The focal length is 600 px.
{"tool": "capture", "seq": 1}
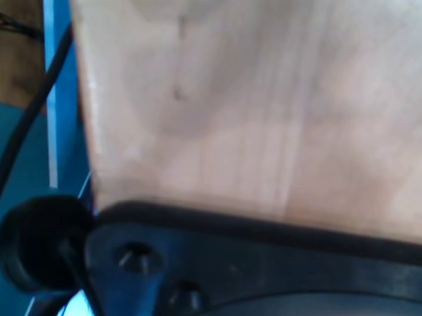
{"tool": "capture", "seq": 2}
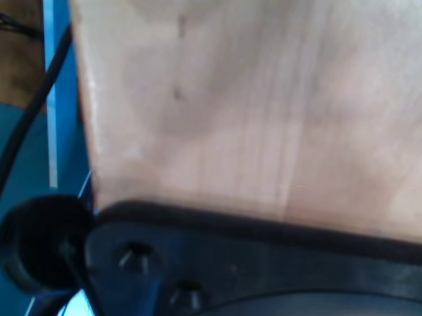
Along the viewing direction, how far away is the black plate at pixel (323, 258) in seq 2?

Approx. 13.1 centimeters

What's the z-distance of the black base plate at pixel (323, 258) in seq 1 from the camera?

Approx. 13.1 centimeters

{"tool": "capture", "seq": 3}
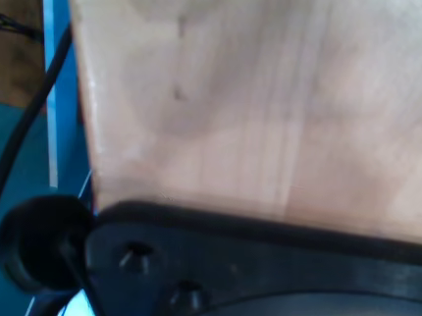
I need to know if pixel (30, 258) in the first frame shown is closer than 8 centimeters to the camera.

No

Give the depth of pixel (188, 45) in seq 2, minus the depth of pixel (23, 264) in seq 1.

-4.1 centimeters

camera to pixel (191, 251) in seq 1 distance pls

Approx. 13.5 centimeters

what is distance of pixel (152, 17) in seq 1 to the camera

Approx. 10.1 centimeters

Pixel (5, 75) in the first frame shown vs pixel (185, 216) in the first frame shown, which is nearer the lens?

Pixel (185, 216) in the first frame shown

